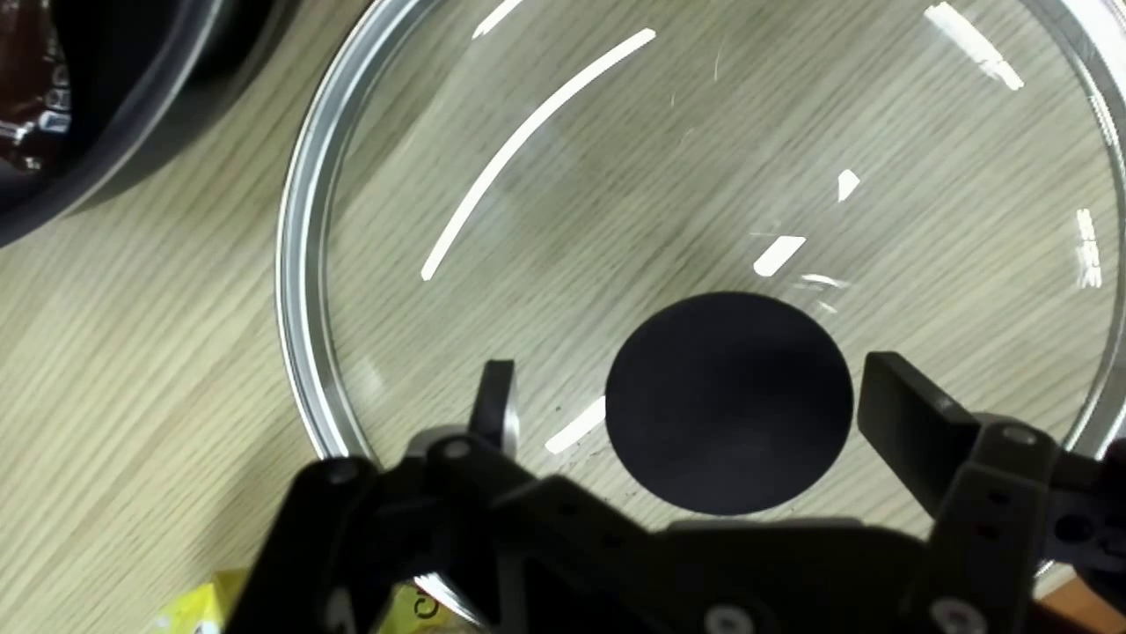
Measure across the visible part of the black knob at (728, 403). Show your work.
Actual size ~ 5.7 cm
Endpoints: (605, 403), (853, 403)
Apparent size = 853 - 605 = 248 px
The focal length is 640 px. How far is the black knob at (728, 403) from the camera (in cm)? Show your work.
Distance from the camera = focal length * actual size / apparent size = 640 * 5.7 / 248 = 14.7 cm
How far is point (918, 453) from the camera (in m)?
0.13
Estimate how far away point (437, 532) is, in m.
0.11
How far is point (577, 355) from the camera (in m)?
0.22
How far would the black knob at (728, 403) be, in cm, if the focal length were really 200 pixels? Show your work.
Distance from the camera = focal length * actual size / apparent size = 200 * 5.7 / 248 = 4.6 cm
